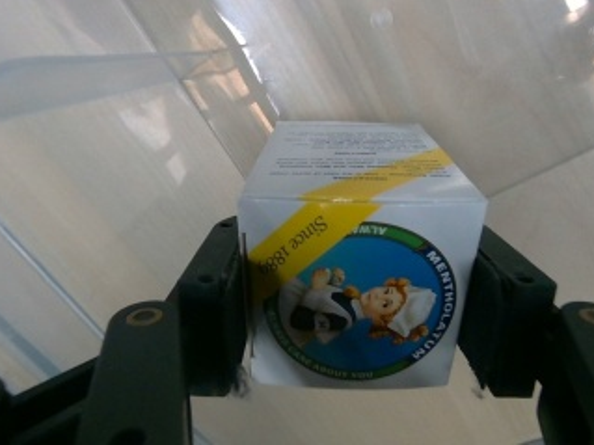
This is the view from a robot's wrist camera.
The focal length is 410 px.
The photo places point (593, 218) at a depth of 152 mm.
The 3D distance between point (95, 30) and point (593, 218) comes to 193 mm.
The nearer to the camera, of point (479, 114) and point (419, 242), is point (419, 242).
